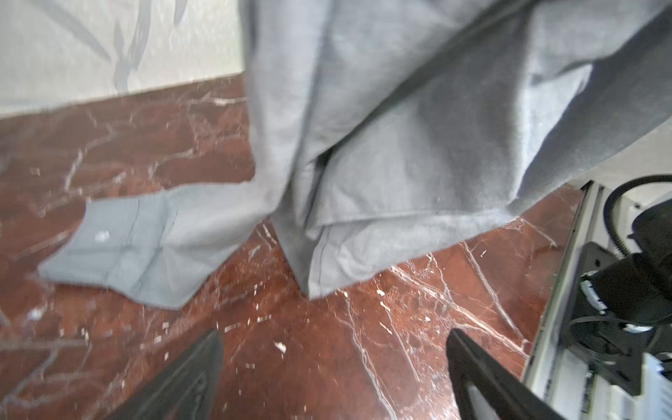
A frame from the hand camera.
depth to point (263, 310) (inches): 9.4
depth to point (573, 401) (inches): 9.1
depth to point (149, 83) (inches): 19.4
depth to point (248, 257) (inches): 10.7
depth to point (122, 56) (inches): 17.5
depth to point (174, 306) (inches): 8.9
